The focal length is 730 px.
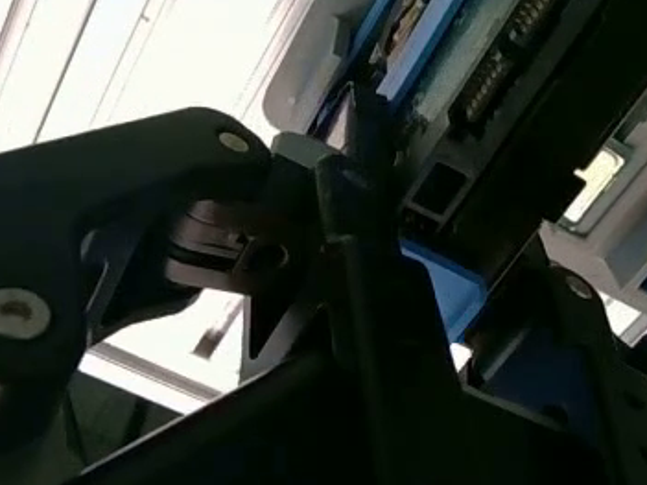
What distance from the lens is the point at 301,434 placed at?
78 mm

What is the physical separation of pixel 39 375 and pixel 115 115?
8.82 inches

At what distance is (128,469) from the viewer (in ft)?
0.224

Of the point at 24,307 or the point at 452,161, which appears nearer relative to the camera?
the point at 24,307

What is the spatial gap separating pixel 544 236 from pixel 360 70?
112 mm

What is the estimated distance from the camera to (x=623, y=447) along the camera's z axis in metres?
0.087

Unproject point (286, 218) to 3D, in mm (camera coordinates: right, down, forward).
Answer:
(-6, -4, 116)

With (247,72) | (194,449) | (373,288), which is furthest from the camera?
(247,72)

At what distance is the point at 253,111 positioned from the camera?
0.273 metres

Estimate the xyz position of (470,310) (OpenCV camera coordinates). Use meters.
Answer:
(0.024, 0.011, 0.119)

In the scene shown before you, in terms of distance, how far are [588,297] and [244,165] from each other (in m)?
0.062

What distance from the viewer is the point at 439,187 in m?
0.115

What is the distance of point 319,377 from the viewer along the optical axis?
86 millimetres

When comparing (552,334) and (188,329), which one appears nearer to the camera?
(552,334)

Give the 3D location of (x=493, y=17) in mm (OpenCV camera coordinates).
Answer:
(28, -37, 117)

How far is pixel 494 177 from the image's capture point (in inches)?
4.44

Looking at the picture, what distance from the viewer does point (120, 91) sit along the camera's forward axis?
0.892ft

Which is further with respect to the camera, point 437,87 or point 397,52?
point 397,52

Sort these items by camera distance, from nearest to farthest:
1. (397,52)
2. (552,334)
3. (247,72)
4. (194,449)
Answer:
1. (194,449)
2. (552,334)
3. (397,52)
4. (247,72)

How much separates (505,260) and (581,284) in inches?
0.69

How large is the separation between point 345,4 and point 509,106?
0.483ft

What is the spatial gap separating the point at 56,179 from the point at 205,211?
0.081 feet

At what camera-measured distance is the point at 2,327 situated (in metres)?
0.071
